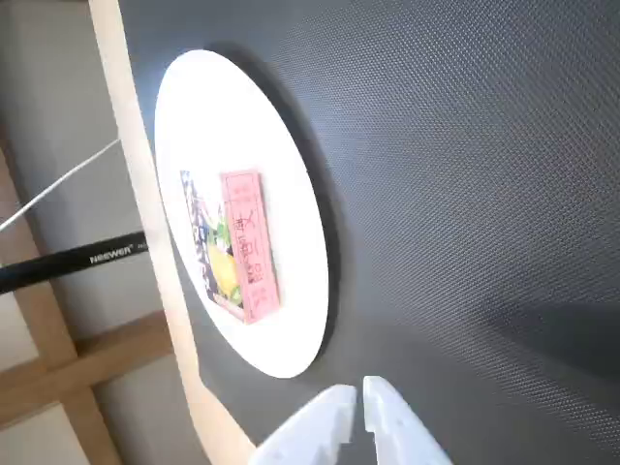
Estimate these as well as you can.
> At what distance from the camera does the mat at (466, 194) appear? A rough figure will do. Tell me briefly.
The mat at (466, 194) appears at a camera distance of 14 centimeters.
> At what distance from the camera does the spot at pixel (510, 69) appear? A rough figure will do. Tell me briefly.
The spot at pixel (510, 69) appears at a camera distance of 11 centimeters.
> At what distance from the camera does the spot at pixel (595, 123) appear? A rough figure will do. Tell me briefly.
The spot at pixel (595, 123) appears at a camera distance of 10 centimeters.
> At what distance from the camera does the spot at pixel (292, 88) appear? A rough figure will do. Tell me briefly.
The spot at pixel (292, 88) appears at a camera distance of 17 centimeters.
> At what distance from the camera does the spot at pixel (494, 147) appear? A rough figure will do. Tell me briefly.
The spot at pixel (494, 147) appears at a camera distance of 12 centimeters.
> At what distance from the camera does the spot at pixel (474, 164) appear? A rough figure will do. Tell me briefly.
The spot at pixel (474, 164) appears at a camera distance of 13 centimeters.
